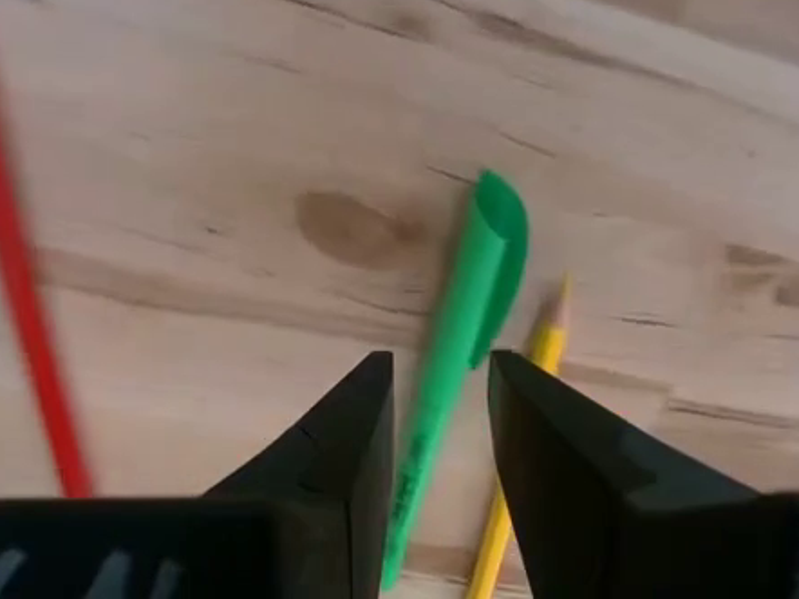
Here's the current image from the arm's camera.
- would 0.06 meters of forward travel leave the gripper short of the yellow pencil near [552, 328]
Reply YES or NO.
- NO.
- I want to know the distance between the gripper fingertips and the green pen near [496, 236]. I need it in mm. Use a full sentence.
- The straight-line distance between the gripper tips and the green pen near [496, 236] is 43 millimeters.
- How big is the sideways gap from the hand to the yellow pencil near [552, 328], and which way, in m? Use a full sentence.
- The lateral move that lines the hand up with the yellow pencil near [552, 328] is 0.032 meters right.
